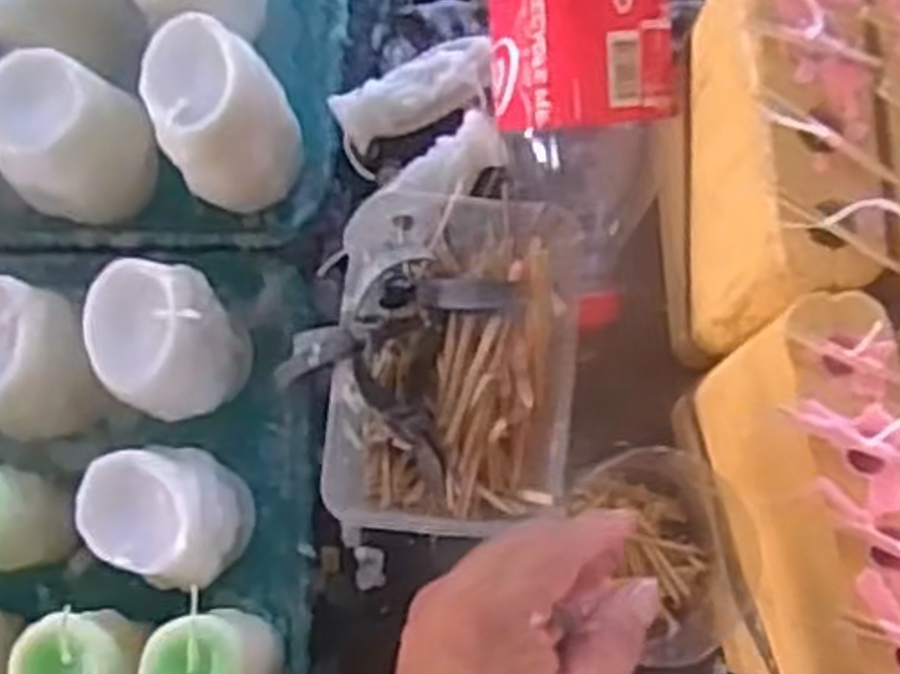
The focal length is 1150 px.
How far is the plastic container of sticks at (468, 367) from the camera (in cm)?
59.1
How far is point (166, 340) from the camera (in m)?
0.604
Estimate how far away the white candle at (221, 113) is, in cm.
64.5
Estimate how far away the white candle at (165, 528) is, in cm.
62.7
